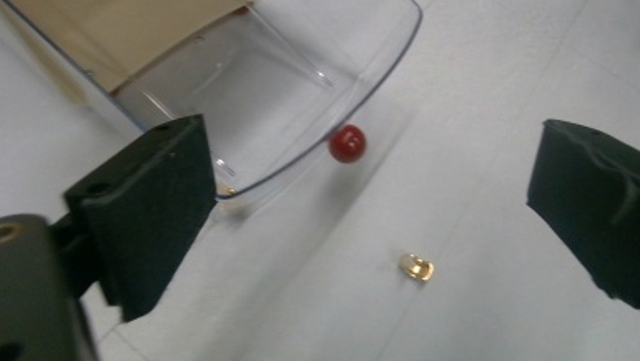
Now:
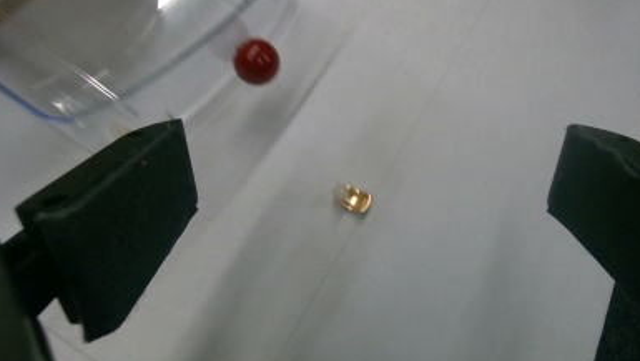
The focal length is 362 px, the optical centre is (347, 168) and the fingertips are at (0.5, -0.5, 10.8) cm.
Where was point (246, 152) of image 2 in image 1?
[324, 217]
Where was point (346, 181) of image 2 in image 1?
[410, 250]
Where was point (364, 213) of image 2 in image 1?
[426, 281]
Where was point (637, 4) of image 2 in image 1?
out of view
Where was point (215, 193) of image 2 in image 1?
[296, 253]
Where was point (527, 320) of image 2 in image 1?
out of view
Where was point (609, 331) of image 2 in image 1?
out of view
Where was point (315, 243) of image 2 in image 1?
[381, 305]
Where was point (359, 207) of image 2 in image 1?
[422, 275]
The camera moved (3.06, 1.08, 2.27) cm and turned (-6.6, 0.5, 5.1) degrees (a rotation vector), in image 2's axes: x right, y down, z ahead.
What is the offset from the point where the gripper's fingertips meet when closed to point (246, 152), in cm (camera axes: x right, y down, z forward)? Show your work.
In image 1: (324, 217)
Lens distortion: small
Corrected for the turn = (324, 217) rotated by (6.6, -0.5, -5.1) degrees = (324, 177)
Disparity in x = 324 − 246 = 78 px
Pixels from centre = 324 − 347 = -23 px
Depth = (focal length × move right − pixels from centre × move ahead) ÷ disparity = (362 × 3.06 − (-23) × 2.27) ÷ 78 = (1107.72 − (-52.21)) ÷ 78 = 1159.93 ÷ 78 = 14.9 cm
Right of the camera = (x − centre x) × depth ÷ focal length = (246 − 347) × 14.9 ÷ 362 = -4.2 cm
Down from the camera = (y − centre y) × depth ÷ focal length = (152 − 168) × 14.9 ÷ 362 = -0.7 cm
Offset = (right, down, depth) − fingertips = (-4.2, -0.7, 14.9) − (0.5, -0.5, 10.8) = (-4.7, -0.2, 4.1) cm
Between the fingers? no
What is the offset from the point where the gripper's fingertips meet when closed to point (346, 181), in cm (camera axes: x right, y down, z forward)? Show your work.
In image 1: (410, 250)
Lens distortion: small
Corrected for the turn = (410, 250) rotated by (6.6, -0.5, -5.1) degrees = (411, 201)
Disparity in x = 411 − 346 = 65 px
Pixels from centre = 411 − 347 = 64 px
Depth = (focal length × move right − pixels from centre × move ahead) ÷ disparity = (362 × 3.06 − 64 × 2.27) ÷ 65 = (1107.72 − 145.28) ÷ 65 = 962.44 ÷ 65 = 14.8 cm
Right of the camera = (x − centre x) × depth ÷ focal length = (346 − 347) × 14.8 ÷ 362 = 0.0 cm
Down from the camera = (y − centre y) × depth ÷ focal length = (181 − 168) × 14.8 ÷ 362 = 0.5 cm
Offset = (right, down, depth) − fingertips = (0.0, 0.5, 14.8) − (0.5, -0.5, 10.8) = (-0.5, 1.0, 4.0) cm
Between the fingers? no
